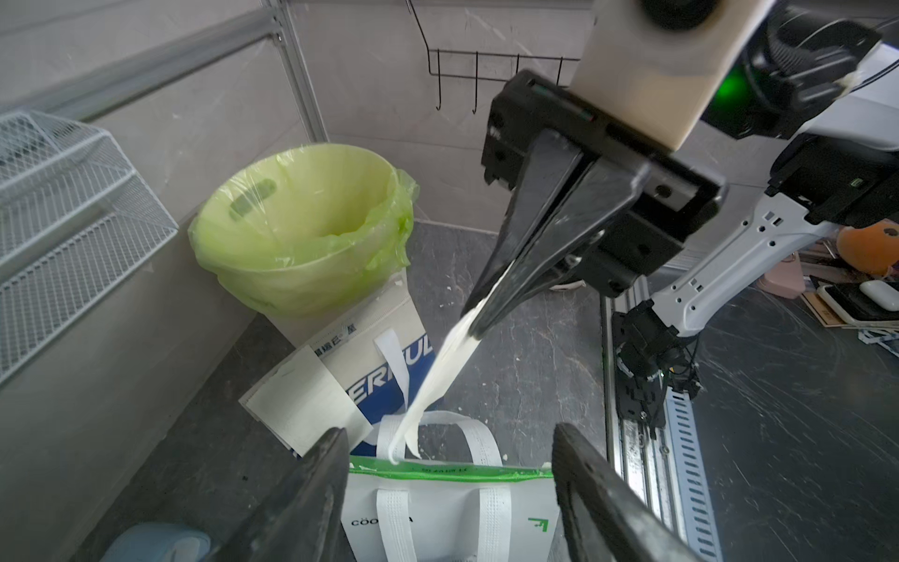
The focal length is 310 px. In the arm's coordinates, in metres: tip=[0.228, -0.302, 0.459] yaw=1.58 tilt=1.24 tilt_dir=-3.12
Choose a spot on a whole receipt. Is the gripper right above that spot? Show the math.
Whole receipt: pixel (453, 359)
Where the gripper would land: (467, 541)
Offset right in the picture ≈ 0.001 m
Offset up in the picture ≈ 0.036 m
Picture right, in the arm's axes = (cos(yaw), sin(yaw)) = (cos(1.58), sin(1.58)) = (-0.009, 1.000)
Picture up, in the arm's axes = (-sin(yaw), cos(yaw)) = (-1.000, -0.009)
Move = offset right × picture right + offset up × picture up = 0.001 × (-0.009, 1.000) + 0.036 × (-1.000, -0.009) = (-0.036, 0.001) m
New position = tip + move = (0.228, -0.302) + (-0.036, 0.001) = (0.192, -0.301) m
Length of the move = √((-0.036)² + 0.001²) = 0.036 m
Lined up (within 0.02 m)? 0.036 ≥ 0.02, so no
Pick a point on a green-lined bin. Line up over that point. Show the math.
Green-lined bin: pixel (291, 272)
Where the gripper would land: (467, 541)
Offset right in the picture ≈ -0.181 m
Offset up in the picture ≈ 0.211 m
Picture right, in the arm's axes = (cos(yaw), sin(yaw)) = (cos(1.58), sin(1.58)) = (-0.009, 1.000)
Picture up, in the arm's axes = (-sin(yaw), cos(yaw)) = (-1.000, -0.009)
Move = offset right × picture right + offset up × picture up = -0.181 × (-0.009, 1.000) + 0.211 × (-1.000, -0.009) = (-0.209, -0.183) m
New position = tip + move = (0.228, -0.302) + (-0.209, -0.183) = (0.019, -0.485) m
Length of the move = √((-0.209)² + (-0.183)²) = 0.278 m
Lined up before moving (within 0.02 m)? 0.278 ≥ 0.02, so no
